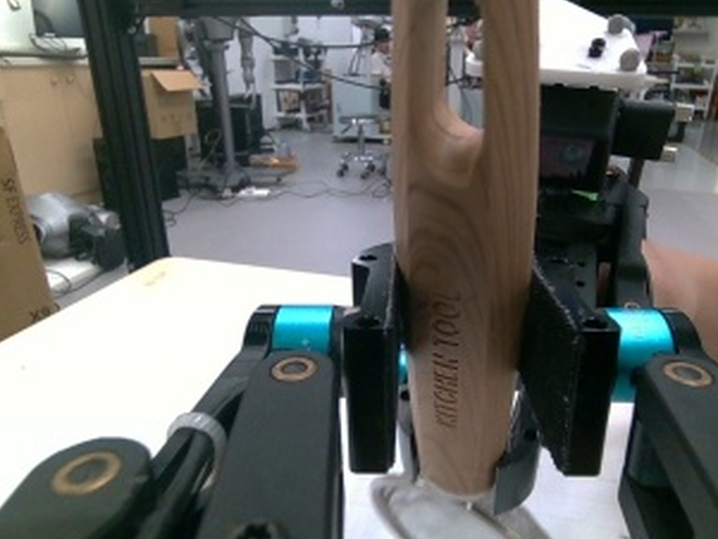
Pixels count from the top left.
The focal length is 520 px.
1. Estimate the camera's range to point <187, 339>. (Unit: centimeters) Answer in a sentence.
The distance between the lens and point <187, 339> is 50.5cm.
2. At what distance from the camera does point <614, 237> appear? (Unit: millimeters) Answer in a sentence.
Looking through the camera, point <614, 237> is about 182mm away.
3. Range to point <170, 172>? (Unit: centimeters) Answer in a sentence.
The distance between the lens and point <170, 172> is 343.1cm.
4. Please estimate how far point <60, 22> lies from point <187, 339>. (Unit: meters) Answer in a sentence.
The estimated distance from point <187, 339> to point <60, 22> is 3.760m.
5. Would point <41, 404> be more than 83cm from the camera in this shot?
no
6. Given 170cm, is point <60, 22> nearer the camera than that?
no
